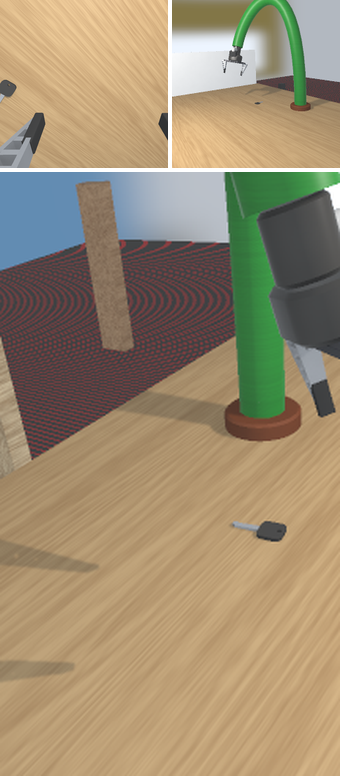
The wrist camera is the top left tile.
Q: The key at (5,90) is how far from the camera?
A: 9.4in.
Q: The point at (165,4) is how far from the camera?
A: 9.4in.
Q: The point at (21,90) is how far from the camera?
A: 9.6in.
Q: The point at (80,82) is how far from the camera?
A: 10.0in.
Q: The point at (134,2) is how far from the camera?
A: 9.1in.
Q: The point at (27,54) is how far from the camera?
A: 9.1in.
